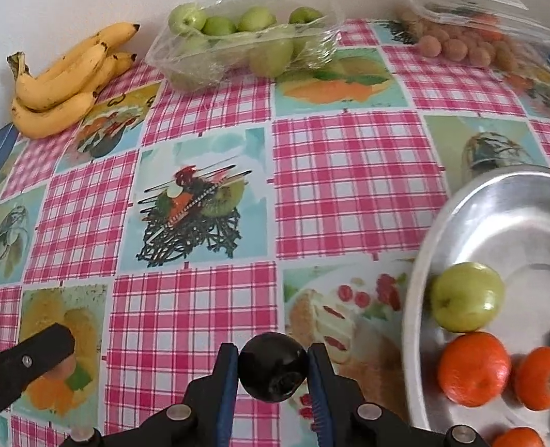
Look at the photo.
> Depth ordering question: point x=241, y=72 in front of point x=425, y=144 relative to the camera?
no
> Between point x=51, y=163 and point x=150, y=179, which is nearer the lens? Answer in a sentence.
That would be point x=150, y=179.
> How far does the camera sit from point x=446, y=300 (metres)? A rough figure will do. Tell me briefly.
Roughly 0.14 m from the viewpoint.
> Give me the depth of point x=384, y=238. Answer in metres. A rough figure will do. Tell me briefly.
Estimated at 0.19 m.
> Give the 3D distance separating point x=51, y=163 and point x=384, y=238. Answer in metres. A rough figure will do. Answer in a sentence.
It's about 0.36 m.
